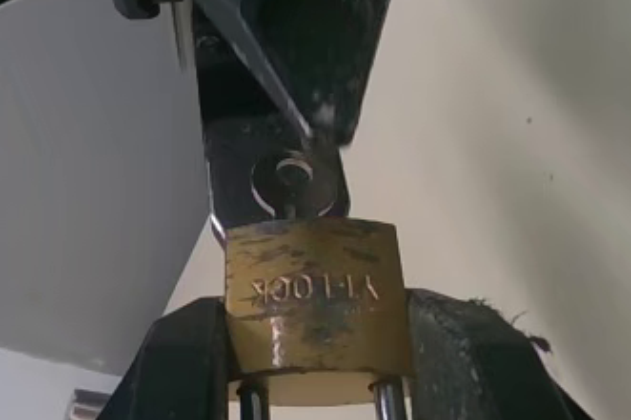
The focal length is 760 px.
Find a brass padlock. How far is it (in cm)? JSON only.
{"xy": [317, 302], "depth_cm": 9.1}
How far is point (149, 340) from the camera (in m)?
0.084
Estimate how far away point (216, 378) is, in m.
0.078
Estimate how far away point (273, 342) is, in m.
0.090
